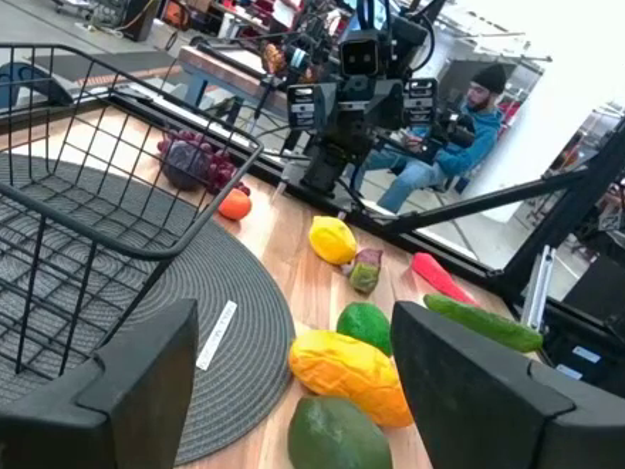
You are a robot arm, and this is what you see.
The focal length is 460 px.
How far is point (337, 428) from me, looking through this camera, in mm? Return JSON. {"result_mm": 280}
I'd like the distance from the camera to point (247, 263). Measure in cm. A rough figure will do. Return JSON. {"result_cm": 48}
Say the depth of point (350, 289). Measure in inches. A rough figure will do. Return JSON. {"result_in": 22}
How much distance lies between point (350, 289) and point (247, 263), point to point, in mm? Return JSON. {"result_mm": 138}
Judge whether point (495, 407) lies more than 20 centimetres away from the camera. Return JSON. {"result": false}
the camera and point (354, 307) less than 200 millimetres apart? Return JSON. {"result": false}
